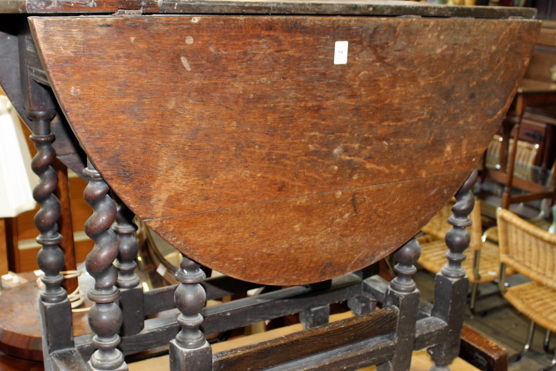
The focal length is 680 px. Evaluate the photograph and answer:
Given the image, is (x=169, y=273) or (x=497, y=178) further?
(x=497, y=178)

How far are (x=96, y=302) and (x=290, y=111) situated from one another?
48cm

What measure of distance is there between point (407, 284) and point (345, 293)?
1.03ft

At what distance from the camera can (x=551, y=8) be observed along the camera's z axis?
15.7ft

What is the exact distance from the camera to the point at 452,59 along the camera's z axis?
55.0 inches

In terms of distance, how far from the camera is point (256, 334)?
1.89m

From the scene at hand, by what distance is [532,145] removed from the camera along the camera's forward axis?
440cm

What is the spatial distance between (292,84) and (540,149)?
3.57 metres

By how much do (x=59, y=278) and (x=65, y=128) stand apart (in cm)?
33

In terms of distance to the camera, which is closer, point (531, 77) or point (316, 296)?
point (316, 296)

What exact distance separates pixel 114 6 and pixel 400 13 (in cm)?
55

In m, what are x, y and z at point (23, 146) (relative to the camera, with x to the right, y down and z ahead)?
(-0.66, -0.10, 1.75)

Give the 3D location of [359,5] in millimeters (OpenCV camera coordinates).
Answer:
(146, -322, 1248)

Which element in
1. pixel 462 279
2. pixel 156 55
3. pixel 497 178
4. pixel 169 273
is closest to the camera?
pixel 156 55

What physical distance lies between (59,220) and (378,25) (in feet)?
2.81

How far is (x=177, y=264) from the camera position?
215 cm

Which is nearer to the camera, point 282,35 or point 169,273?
point 282,35

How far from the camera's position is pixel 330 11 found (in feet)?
3.93

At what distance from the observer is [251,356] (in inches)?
53.0

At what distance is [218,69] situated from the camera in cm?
113

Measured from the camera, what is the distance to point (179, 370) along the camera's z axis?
1.26 metres

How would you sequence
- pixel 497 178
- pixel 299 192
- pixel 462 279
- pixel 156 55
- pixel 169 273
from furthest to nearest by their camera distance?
pixel 497 178, pixel 169 273, pixel 462 279, pixel 299 192, pixel 156 55

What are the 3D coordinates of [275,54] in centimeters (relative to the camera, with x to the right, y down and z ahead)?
(-1, -22, 117)
